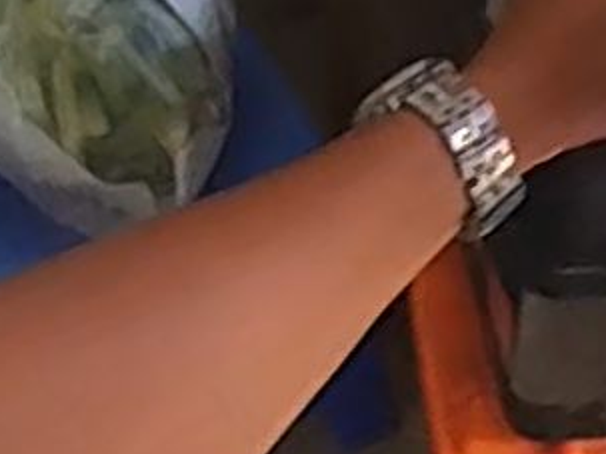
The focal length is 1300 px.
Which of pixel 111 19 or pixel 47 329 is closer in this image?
pixel 47 329

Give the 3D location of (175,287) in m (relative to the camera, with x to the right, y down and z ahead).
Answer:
(-0.040, 0.019, 0.403)

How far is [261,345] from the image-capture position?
41.4cm

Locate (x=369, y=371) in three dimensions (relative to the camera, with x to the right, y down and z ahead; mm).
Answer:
(46, 99, 901)

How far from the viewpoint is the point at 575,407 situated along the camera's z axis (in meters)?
0.602

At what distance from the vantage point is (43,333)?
387mm

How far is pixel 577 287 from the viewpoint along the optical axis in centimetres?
53.5

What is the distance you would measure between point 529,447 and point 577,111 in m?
0.226

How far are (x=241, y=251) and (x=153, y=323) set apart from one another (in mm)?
38

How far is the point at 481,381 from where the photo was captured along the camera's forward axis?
26.12 inches

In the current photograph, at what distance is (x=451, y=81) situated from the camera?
46.1 centimetres

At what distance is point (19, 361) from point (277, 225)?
94mm

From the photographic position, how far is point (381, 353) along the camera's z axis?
2.966 feet

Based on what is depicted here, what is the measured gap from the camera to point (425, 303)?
0.694m

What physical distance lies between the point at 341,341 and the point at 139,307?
0.238 feet

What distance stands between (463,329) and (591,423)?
94mm

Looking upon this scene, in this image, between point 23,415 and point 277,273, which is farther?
point 277,273

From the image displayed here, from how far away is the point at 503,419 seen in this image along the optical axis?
0.650 meters

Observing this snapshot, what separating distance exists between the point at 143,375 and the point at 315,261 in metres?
0.070

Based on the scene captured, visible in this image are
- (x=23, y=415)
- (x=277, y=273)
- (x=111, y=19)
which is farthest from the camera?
(x=111, y=19)

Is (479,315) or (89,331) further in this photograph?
(479,315)

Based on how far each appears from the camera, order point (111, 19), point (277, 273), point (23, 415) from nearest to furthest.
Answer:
1. point (23, 415)
2. point (277, 273)
3. point (111, 19)

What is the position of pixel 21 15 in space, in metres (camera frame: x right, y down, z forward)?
(-0.145, -0.109, 0.668)
